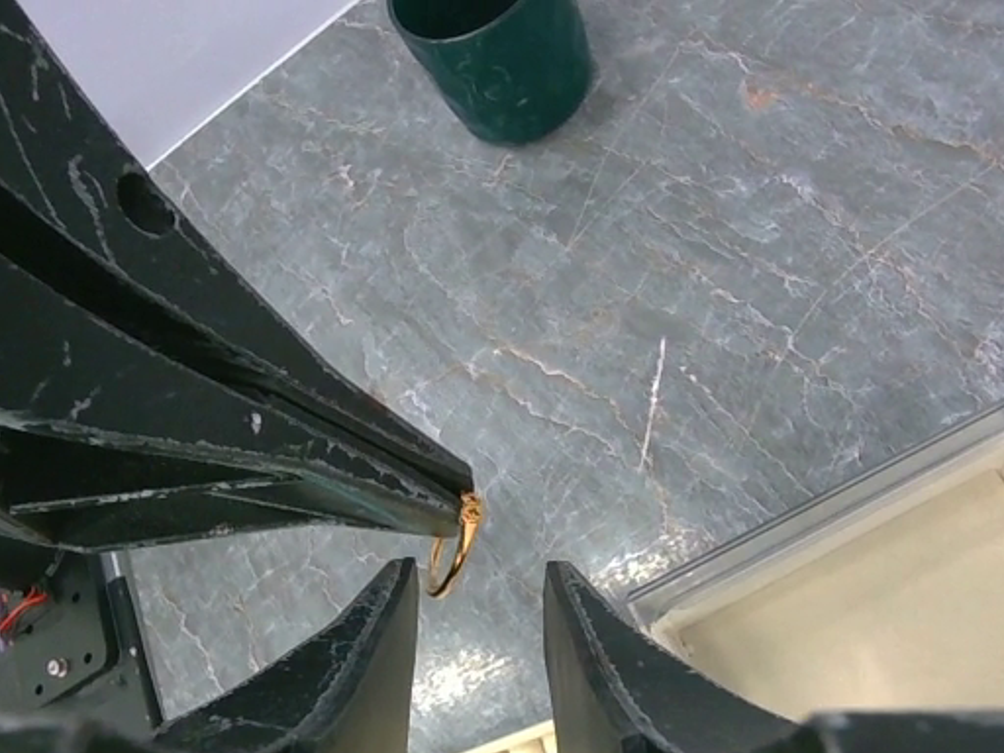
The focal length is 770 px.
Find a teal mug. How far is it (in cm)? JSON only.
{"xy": [508, 65], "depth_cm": 38.0}
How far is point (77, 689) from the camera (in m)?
0.443
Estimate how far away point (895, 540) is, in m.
0.267
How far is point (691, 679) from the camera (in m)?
0.089
